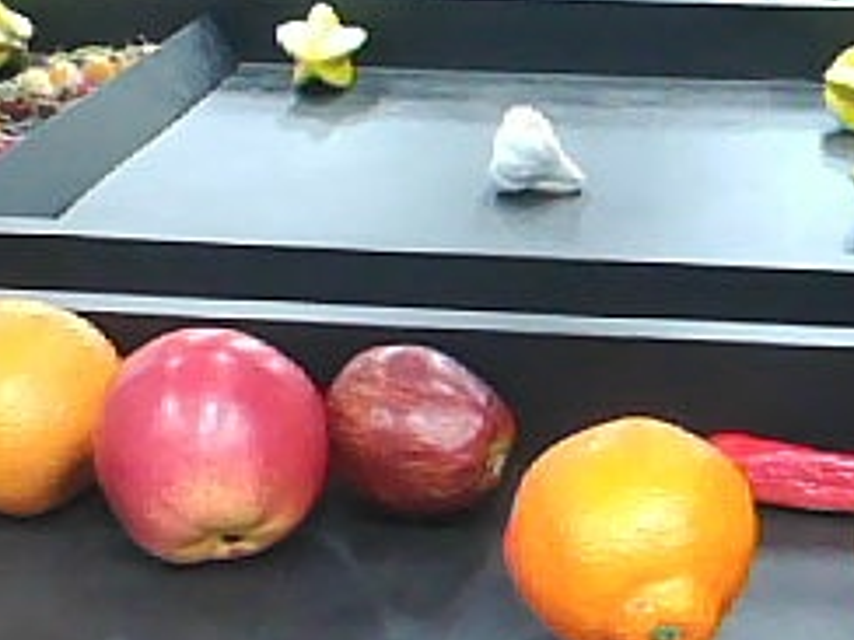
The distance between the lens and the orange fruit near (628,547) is 59.6cm.
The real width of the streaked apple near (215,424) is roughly 8.9cm.
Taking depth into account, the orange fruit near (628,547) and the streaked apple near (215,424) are 17.6cm apart.
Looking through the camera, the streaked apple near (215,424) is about 66.4cm away.
